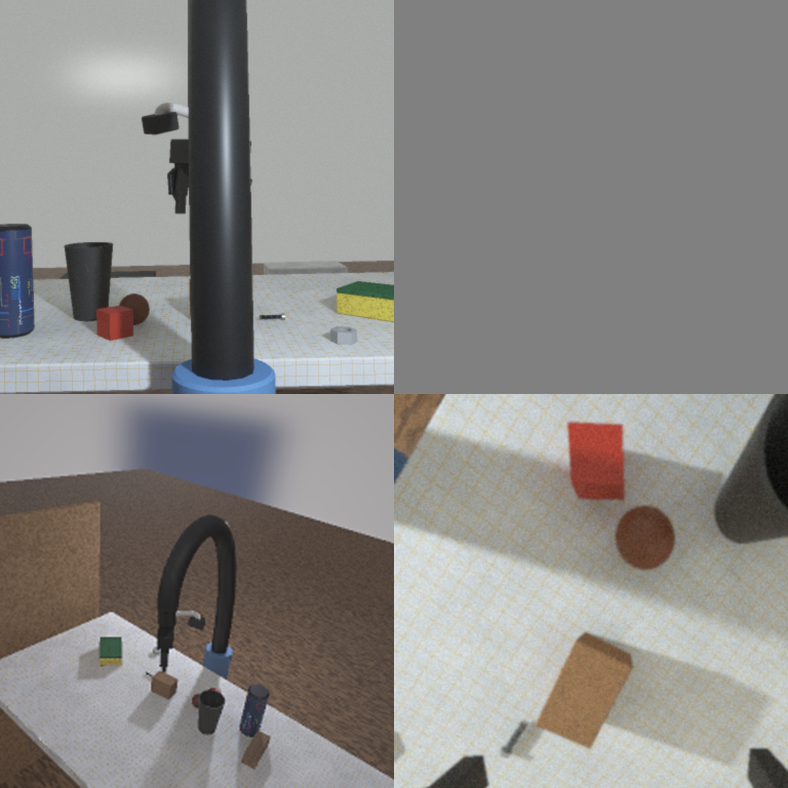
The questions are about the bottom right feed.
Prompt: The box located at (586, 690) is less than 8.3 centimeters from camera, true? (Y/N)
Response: N

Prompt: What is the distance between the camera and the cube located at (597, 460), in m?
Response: 0.216 meters

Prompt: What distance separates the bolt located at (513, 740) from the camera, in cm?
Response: 24.2 centimeters

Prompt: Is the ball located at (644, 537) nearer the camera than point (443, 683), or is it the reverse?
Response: the ball located at (644, 537)

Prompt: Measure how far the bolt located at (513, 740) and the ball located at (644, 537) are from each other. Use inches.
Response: 7.1 inches

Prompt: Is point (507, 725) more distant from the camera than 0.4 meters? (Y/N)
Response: N

